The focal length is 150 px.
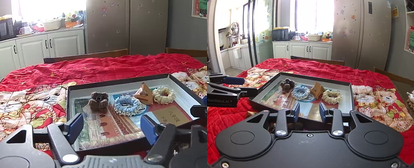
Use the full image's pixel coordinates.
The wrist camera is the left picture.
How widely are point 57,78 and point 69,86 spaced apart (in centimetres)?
15.1

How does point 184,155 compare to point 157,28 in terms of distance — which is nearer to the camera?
point 184,155

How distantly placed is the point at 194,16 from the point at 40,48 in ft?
5.790

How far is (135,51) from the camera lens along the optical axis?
1.527 metres

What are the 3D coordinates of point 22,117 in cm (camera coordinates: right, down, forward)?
(-21.6, 8.7, 33.5)

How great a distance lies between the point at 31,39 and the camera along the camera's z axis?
1601mm

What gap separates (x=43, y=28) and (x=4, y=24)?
550 mm

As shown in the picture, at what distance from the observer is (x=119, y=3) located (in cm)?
127.4

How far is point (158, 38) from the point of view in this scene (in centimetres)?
150.8

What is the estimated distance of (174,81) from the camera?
41.3 cm

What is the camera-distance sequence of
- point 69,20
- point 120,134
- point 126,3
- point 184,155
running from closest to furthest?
point 184,155
point 120,134
point 126,3
point 69,20

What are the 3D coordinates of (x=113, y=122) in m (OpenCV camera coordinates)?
(0.021, 0.084, 0.311)

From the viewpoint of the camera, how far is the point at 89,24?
1.331m

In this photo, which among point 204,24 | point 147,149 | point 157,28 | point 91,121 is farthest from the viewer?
point 157,28

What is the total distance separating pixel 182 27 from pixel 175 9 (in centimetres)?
24.7

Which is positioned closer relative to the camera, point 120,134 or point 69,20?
point 120,134

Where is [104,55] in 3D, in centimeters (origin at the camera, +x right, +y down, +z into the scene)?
(0.4, -15.2, 77.2)

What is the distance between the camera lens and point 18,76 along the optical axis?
1.774 ft

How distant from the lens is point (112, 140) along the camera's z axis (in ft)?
0.869

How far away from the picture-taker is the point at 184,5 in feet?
3.879

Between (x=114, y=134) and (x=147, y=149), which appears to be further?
(x=114, y=134)

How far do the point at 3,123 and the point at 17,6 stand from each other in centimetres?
216.2

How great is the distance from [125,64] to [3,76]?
1.903 metres
